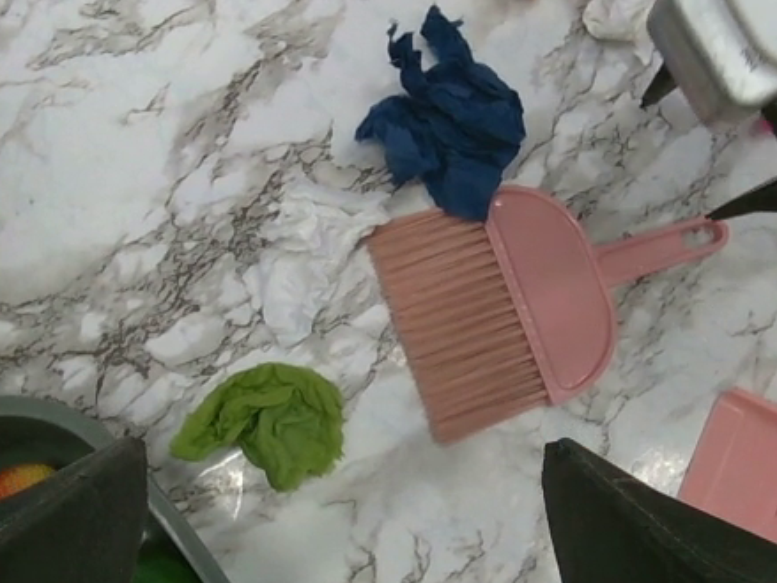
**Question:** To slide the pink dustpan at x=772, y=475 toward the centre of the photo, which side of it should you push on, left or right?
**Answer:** Right.

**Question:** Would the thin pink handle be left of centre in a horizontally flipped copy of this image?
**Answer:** Yes.

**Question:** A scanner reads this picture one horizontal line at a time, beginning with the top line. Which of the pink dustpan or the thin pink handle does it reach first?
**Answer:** The thin pink handle.

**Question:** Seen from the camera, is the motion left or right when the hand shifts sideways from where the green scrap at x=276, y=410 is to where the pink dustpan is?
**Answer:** Right.

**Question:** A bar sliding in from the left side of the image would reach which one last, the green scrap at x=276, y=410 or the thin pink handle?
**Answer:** The thin pink handle.

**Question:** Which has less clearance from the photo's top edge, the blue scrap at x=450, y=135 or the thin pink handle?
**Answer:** The blue scrap.

